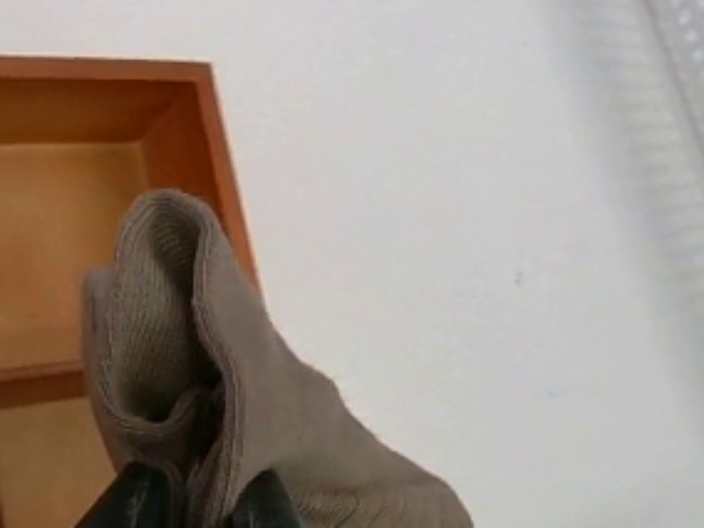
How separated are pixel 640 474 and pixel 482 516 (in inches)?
3.65

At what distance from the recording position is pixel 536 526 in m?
0.384

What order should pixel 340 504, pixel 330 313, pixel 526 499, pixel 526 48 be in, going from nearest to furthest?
pixel 340 504 → pixel 330 313 → pixel 526 499 → pixel 526 48

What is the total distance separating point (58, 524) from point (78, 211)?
10.1cm

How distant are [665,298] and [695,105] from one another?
0.108 metres

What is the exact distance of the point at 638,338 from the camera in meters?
0.451

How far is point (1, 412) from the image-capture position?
0.276 meters

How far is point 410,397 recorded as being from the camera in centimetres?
36.9

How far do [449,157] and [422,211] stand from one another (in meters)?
0.031

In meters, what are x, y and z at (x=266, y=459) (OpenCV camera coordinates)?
(-0.012, 0.027, 0.132)

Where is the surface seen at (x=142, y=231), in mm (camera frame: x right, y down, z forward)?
(-29, -4, 135)

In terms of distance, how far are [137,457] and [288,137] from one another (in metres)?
0.249

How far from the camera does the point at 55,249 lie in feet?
0.995

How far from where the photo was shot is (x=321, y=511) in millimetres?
148

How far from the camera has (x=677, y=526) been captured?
1.409ft

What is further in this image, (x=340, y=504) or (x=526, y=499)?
(x=526, y=499)

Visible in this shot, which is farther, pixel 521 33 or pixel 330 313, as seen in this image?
pixel 521 33

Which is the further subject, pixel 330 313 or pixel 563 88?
pixel 563 88

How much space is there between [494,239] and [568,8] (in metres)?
0.139

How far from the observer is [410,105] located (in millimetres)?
415

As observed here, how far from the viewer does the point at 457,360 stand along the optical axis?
1.272 ft

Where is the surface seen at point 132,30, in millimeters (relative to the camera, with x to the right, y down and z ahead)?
(-78, -82, 349)

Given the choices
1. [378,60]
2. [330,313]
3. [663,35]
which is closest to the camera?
[330,313]
